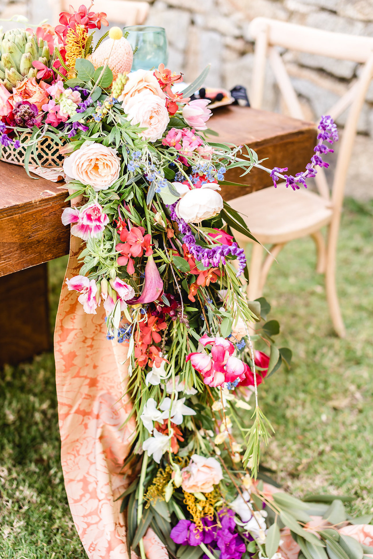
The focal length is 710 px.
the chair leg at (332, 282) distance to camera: 8 feet
